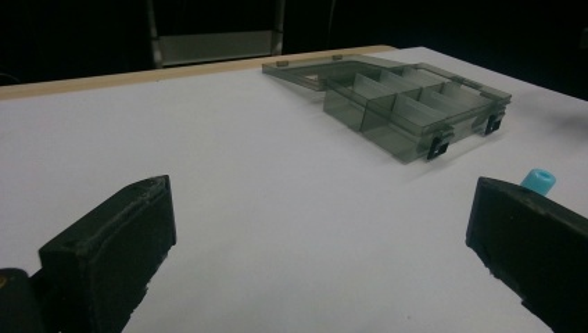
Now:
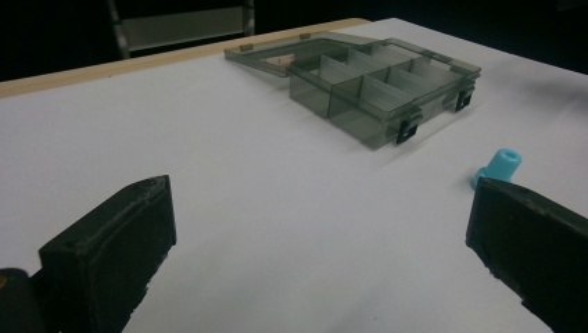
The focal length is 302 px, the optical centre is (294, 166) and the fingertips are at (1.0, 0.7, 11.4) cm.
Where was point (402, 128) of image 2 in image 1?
[434, 144]
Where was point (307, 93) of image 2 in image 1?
[340, 108]
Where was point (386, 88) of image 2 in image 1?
[418, 106]
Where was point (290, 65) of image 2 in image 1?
[327, 80]
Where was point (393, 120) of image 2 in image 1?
[426, 135]
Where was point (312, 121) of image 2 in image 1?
[344, 133]
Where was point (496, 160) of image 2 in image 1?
[530, 179]
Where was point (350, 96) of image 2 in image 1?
[384, 110]
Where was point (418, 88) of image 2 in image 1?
[449, 108]
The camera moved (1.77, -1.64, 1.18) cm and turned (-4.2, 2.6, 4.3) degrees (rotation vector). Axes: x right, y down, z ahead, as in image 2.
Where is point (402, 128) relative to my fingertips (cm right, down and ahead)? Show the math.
In image 1: (434, 144)
Lens distortion: small
With the camera's turn undone = (434, 144) rotated by (4.2, -2.6, -4.3) degrees = (416, 112)
Parallax in y = 112 - 128 = -16 px
Pixels from centre = 112 - 166 = -54 px
Depth = (focal length × move down - pixels from centre × move ahead) / parallax = (302 × (-1.64) - (-54) × 1.18) / (-16) = (-495.28 - (-63.72)) / (-16) = -431.56 / (-16) = 27.0 cm
Right of the camera = (x - centre x) × depth / focal length = (402 - 294) × 27.0 / 302 = 9.7 cm
Down from the camera = (y - centre y) × depth / focal length = (128 - 166) × 27.0 / 302 = -3.4 cm
Offset = (right, down, depth) - fingertips = (9.7, -3.4, 27.0) - (1.0, 0.7, 11.4) = (8.7, -4.1, 15.6) cm
Between the fingers? no
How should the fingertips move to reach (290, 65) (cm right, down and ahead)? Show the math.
In image 1: (327, 80)
Lens distortion: small
With the camera's turn undone = (327, 80) rotated by (4.2, -2.6, -4.3) degrees = (306, 54)
Parallax in x = 306 - 290 = 16 px
Pixels from centre = 306 - 294 = 12 px
Depth = (focal length × move right - pixels from centre × move ahead) / parallax = (302 × 1.77 - 12 × 1.18) / 16 = (534.54 - 14.16) / 16 = 520.38 / 16 = 32.5 cm
Right of the camera = (x - centre x) × depth / focal length = (290 - 294) × 32.5 / 302 = -0.4 cm
Down from the camera = (y - centre y) × depth / focal length = (65 - 166) × 32.5 / 302 = -10.9 cm
Offset = (right, down, depth) - fingertips = (-0.4, -10.9, 32.5) - (1.0, 0.7, 11.4) = (-1.4, -11.6, 21.1) cm
Between the fingers? no
